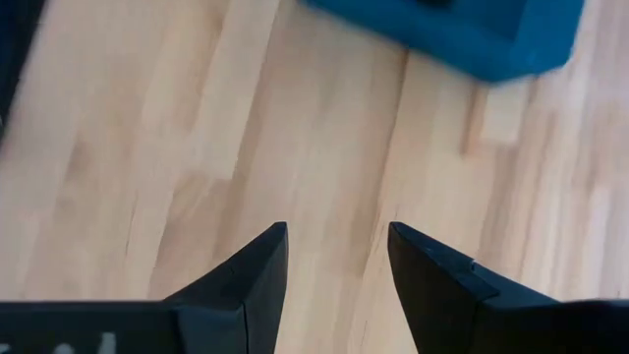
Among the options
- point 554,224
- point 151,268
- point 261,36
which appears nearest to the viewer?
point 151,268

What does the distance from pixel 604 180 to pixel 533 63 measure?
182 millimetres

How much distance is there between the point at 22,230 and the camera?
0.267 m

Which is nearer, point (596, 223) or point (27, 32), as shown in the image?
point (27, 32)

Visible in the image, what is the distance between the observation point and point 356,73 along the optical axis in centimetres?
31.6

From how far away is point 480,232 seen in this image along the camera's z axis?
0.322 metres

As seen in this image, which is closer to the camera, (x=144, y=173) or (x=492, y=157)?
(x=144, y=173)

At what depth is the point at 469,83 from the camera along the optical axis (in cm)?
33.1

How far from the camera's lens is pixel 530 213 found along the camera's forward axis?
0.331 metres

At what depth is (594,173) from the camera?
344mm

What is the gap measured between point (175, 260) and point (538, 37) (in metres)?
0.403

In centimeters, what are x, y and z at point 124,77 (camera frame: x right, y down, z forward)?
(-17.2, -9.3, 28.7)

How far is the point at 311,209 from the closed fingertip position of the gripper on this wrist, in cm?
19.2

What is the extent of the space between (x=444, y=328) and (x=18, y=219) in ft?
1.119

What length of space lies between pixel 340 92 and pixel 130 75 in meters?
0.195

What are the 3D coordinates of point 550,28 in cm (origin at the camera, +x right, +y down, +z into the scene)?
(22.4, -14.3, 30.0)

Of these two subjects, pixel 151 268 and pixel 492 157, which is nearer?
pixel 151 268

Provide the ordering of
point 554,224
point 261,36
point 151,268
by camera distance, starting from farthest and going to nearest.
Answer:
point 554,224 → point 261,36 → point 151,268

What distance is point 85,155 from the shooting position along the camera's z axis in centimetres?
27.8

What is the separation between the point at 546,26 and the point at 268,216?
0.323 metres

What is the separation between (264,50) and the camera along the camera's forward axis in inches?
12.03

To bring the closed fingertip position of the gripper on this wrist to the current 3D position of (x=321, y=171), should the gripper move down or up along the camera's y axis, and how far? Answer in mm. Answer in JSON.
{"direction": "up", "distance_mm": 26}

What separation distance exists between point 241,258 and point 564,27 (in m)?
0.356

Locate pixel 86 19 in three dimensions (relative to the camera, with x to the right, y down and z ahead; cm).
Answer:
(-20.6, -14.5, 28.7)

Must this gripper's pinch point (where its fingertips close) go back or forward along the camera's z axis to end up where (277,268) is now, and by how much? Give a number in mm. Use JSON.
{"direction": "back", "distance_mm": 26}

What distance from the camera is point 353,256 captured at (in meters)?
0.303

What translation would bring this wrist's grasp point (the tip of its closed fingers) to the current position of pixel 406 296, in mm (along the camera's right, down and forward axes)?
(16, 15, -18)
